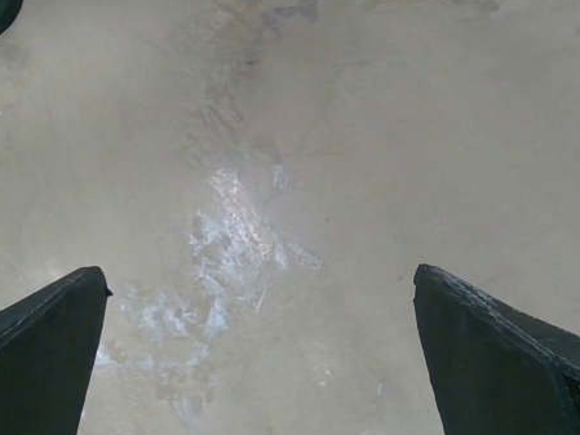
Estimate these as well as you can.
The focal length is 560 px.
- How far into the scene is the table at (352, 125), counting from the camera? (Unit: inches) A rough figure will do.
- It's 20 in away.
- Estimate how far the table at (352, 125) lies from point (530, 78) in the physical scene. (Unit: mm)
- They're about 162 mm apart.
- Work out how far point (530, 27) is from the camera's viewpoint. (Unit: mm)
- The camera is 516 mm from point (530, 27).
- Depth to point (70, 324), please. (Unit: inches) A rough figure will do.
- About 5 in from the camera.
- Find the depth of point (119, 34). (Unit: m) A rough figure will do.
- Close to 0.55 m.
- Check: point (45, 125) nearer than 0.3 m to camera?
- No.
